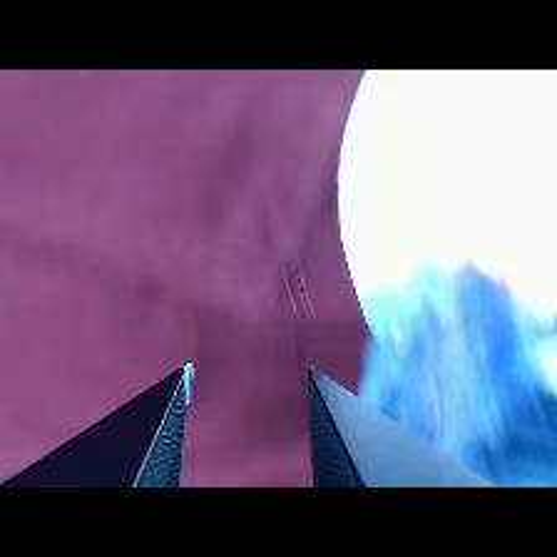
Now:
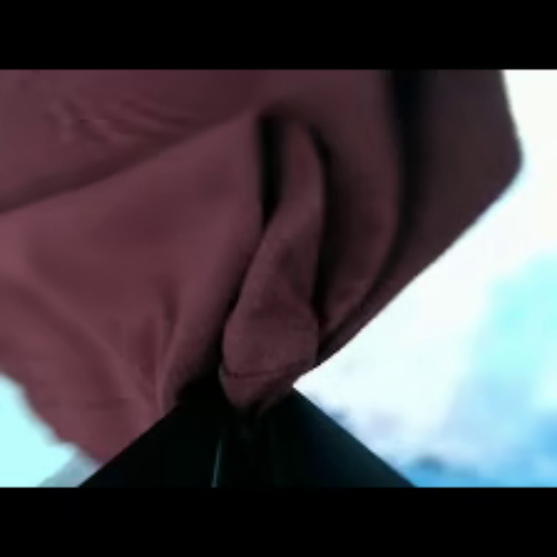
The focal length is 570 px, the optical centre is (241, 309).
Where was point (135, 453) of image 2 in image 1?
on the gripper
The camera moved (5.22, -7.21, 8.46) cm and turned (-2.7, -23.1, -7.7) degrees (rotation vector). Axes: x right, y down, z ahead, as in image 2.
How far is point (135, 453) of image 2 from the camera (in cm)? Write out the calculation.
Match in image 1: it moves with the camera, so can't triangulate
Depth by eye ≈ 13.3 cm
